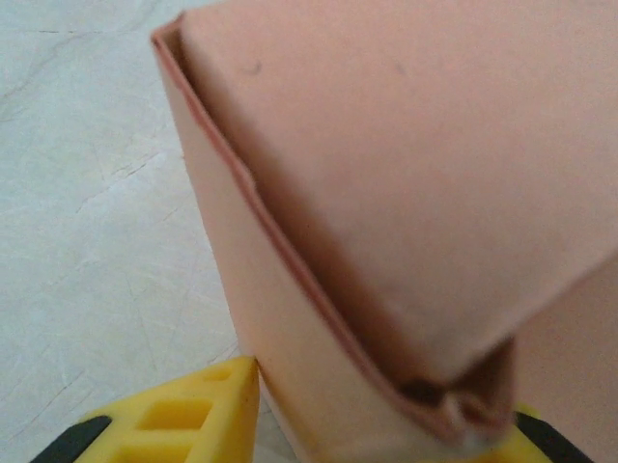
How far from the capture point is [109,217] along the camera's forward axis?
5.53 inches

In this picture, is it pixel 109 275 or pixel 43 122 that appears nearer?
pixel 109 275

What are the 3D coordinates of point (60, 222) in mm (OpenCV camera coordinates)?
(-89, -4, 138)

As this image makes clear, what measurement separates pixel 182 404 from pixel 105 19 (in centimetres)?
22.3

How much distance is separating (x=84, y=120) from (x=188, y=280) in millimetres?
96

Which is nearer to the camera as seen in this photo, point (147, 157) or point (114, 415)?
point (114, 415)

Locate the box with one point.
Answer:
[319, 193]

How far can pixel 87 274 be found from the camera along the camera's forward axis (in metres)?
0.13

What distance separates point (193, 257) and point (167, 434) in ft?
0.26

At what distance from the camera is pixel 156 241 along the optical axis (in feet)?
0.45

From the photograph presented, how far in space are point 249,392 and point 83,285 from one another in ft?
0.26

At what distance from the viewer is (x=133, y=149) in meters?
0.16

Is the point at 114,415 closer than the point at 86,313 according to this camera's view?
Yes

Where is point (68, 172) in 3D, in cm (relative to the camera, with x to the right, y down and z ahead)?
(-9.4, -2.4, 15.1)

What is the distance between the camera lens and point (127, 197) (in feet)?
0.48

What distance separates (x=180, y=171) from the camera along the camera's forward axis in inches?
6.07

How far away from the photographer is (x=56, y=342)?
11.5cm

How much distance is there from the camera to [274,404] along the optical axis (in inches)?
4.04
